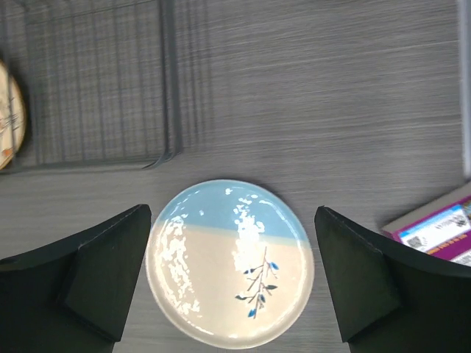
- The gripper must shift which way to line up with the tan plate at (17,123), left or right?
- Horizontally, the tan plate at (17,123) is offset from the gripper to the left.
